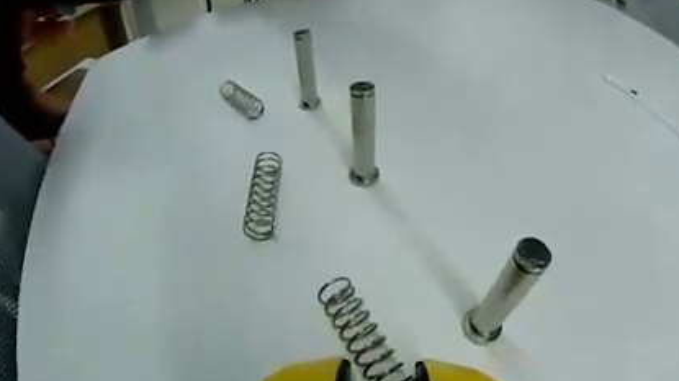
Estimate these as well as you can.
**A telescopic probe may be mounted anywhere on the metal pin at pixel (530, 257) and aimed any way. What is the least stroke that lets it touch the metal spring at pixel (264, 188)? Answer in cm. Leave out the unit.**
9.9

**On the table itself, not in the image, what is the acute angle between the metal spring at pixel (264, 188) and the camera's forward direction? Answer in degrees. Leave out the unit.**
2

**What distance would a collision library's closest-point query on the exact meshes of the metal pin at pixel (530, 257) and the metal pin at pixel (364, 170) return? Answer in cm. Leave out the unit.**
8.8

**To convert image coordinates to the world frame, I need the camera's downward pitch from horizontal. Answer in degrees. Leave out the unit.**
46

